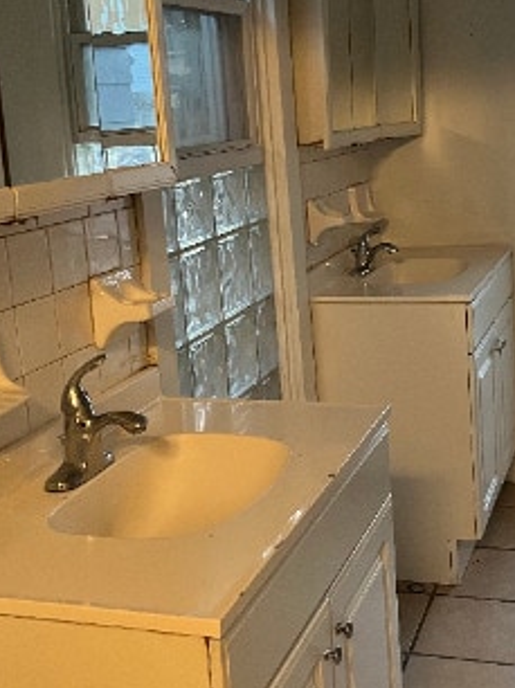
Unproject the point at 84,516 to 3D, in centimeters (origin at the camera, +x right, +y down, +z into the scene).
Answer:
(-26, 26, 157)

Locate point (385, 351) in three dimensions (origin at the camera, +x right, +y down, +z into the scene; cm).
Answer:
(37, 2, 281)

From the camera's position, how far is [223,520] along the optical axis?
1546mm

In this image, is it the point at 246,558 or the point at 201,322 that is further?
the point at 201,322

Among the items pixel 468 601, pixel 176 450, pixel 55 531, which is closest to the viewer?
pixel 55 531

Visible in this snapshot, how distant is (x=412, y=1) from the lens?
10.7ft

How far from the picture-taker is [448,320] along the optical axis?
270 centimetres

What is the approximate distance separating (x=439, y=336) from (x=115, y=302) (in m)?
1.16

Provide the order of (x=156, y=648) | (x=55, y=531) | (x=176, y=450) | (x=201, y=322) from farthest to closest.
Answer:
(x=201, y=322)
(x=176, y=450)
(x=55, y=531)
(x=156, y=648)

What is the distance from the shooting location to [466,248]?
11.2 ft

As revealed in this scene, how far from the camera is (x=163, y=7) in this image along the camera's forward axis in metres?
1.93

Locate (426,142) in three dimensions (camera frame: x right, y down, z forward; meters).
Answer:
(0.60, -0.71, 3.43)

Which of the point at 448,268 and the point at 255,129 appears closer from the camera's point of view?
the point at 255,129

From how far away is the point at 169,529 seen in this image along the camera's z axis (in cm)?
172

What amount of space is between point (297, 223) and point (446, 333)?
0.51 meters

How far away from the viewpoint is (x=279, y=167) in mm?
2612

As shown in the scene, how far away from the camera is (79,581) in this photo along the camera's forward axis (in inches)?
50.0

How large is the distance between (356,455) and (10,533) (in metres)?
0.57

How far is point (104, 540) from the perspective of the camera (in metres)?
1.39

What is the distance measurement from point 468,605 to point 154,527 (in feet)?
4.50

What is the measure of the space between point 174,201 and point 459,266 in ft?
4.23

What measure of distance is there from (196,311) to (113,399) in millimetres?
478
